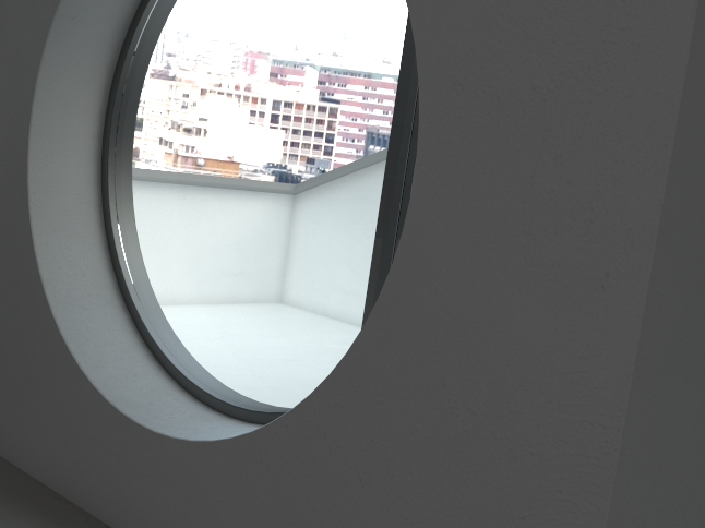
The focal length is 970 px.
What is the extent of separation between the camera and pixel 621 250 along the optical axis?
1.62m

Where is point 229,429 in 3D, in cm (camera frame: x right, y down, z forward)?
(-32, 42, 249)

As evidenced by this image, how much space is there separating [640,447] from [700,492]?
1.13 feet

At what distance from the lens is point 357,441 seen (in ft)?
6.54

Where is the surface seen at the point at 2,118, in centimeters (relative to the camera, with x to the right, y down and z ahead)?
(-109, -45, 296)

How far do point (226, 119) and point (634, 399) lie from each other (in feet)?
98.6

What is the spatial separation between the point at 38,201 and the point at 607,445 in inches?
75.4

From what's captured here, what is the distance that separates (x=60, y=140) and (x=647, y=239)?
196 cm

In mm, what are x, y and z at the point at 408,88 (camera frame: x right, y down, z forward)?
(1123, -3515, 19386)

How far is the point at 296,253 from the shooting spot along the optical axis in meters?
22.4

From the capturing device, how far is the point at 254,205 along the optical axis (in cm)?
2203

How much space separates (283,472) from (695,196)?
41.0 inches

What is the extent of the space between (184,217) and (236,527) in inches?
767

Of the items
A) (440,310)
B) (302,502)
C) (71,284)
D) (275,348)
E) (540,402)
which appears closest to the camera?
(540,402)

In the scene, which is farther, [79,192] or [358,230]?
[358,230]

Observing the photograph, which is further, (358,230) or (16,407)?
(358,230)

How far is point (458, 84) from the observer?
184cm

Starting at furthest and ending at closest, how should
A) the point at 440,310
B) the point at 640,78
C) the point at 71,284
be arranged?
the point at 71,284 → the point at 440,310 → the point at 640,78

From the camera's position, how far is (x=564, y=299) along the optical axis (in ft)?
5.54

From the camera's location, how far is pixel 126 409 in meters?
2.55

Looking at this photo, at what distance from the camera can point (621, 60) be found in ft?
5.33

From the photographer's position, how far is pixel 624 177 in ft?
5.31

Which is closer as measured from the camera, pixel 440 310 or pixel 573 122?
pixel 573 122
